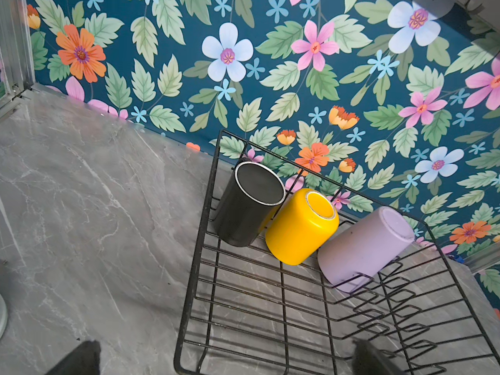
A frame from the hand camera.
Compared with the lilac tumbler, which side edge of the frame is the black mug @ (253, 197) closer to, right or left? Format: JSON
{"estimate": "left"}
In a photo editor, should I drag the black mug @ (253, 197) right or left to bring it horizontally closer to the lilac tumbler? Format: JSON
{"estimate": "right"}
